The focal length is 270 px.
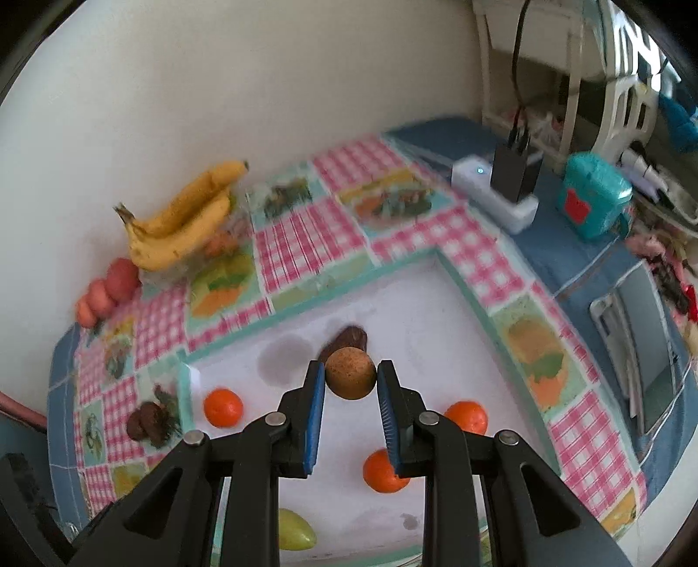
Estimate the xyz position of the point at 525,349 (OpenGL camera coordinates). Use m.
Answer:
(0.161, -0.045, -0.201)

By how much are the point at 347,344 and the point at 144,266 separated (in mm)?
302

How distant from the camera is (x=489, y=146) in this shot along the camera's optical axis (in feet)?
1.15

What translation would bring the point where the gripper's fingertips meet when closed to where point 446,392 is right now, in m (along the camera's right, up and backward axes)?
(0.080, -0.040, -0.071)

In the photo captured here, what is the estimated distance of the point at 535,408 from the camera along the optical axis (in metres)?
0.15

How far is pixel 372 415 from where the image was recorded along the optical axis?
207mm

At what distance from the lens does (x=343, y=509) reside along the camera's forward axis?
17.1 cm

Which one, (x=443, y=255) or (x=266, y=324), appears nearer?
(x=443, y=255)

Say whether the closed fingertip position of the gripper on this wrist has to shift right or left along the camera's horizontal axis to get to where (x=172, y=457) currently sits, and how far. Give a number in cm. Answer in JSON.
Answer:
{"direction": "left", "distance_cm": 5.0}

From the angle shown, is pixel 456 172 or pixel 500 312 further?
pixel 456 172

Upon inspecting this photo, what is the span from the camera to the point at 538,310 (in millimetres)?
213

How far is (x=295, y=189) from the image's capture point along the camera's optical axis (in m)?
0.39

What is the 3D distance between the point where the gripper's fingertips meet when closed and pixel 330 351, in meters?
0.09

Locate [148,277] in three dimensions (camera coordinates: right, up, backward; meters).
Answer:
(-0.281, 0.032, -0.301)

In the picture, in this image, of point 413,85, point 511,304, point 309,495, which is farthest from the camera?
point 413,85

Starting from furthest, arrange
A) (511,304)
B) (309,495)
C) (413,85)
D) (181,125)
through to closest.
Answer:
(413,85) → (181,125) → (511,304) → (309,495)

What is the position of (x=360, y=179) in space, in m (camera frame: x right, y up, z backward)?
(0.019, 0.175, -0.362)

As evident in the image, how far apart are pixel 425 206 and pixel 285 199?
21.0 cm

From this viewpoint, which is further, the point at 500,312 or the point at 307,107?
the point at 307,107

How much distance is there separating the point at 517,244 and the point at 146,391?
0.50m

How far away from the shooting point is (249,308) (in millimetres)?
286

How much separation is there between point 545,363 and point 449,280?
0.12 metres

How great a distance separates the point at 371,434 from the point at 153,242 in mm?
370

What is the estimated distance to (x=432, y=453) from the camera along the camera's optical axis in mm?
63

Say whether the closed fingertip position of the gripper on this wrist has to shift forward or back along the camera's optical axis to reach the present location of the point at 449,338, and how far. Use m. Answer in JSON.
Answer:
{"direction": "forward", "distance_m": 0.092}

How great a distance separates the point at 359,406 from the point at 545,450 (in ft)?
0.54

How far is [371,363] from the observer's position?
122 mm
